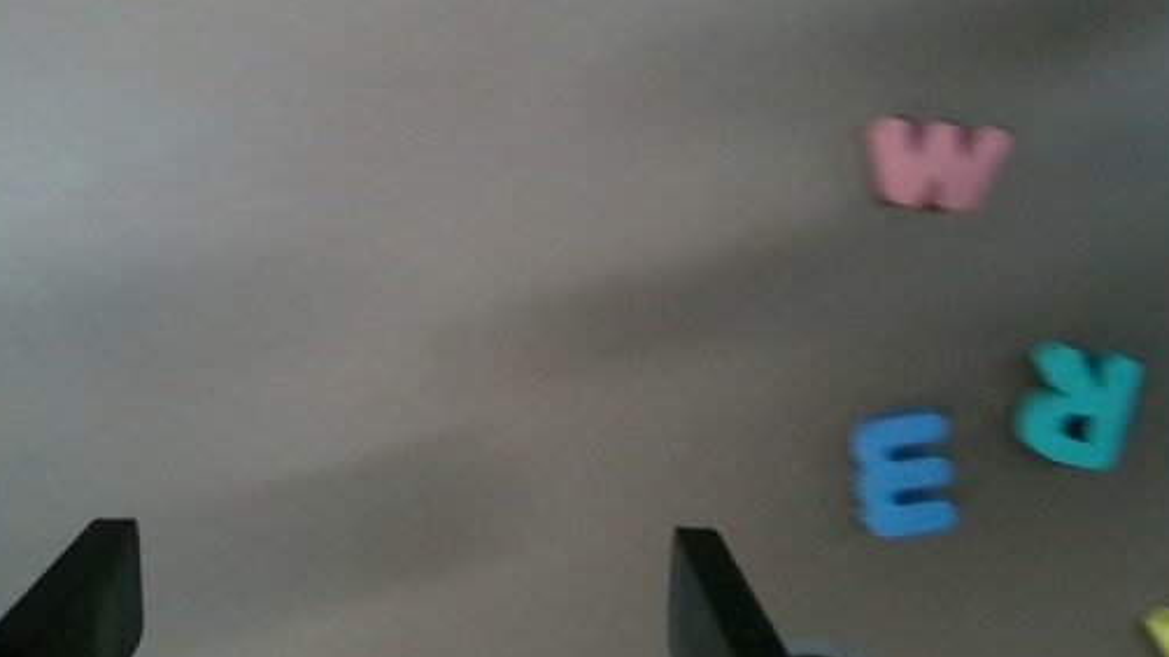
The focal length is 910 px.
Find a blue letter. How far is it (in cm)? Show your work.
Pixel: (900, 481)
Endpoints: (897, 414), (908, 535)
Span in pixels = √((908 − 897)² + (535 − 414)²) = 121 px
Physical span ≈ 3.7 cm
Distance from the camera = focal length × physical span ÷ span in pixels = 910 × 3.7 ÷ 121 = 27.8 cm
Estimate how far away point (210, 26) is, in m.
0.262
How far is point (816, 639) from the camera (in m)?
0.280
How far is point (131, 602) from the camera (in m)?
0.147
